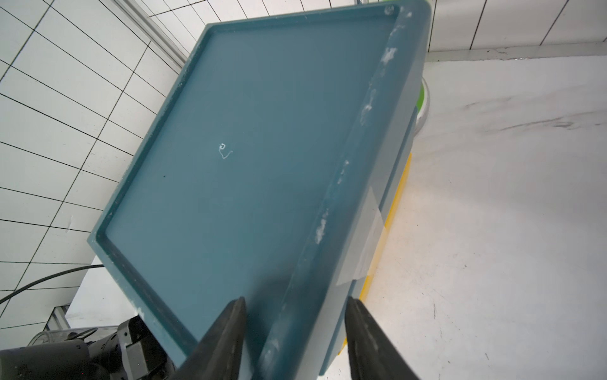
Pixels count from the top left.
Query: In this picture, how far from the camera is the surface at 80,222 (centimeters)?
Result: I'd estimate 56.5 centimeters.
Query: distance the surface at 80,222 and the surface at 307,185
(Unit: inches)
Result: Roughly 29.3 inches.
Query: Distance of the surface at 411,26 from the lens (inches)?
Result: The camera is 3.9 inches from the surface at 411,26.
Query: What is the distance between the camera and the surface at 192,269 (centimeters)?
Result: I'd estimate 12.2 centimeters.
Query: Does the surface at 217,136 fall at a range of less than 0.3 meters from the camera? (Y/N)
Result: Y.
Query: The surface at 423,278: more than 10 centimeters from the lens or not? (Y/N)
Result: Y.
